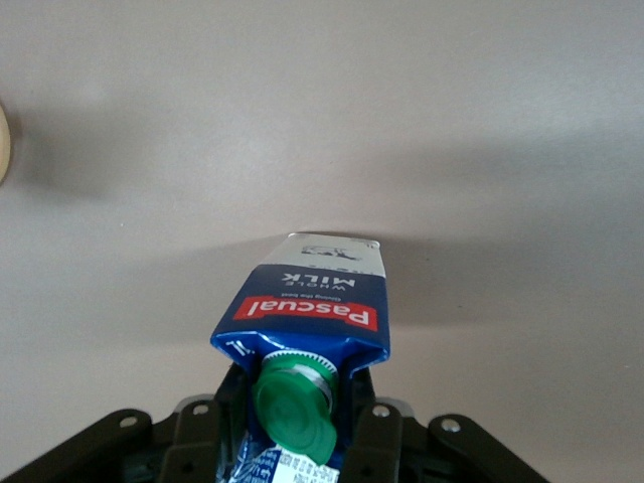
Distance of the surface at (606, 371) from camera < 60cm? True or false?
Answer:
True
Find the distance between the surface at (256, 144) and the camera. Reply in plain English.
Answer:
Around 32.0cm.
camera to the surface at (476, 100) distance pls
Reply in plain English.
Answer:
About 30.0cm.
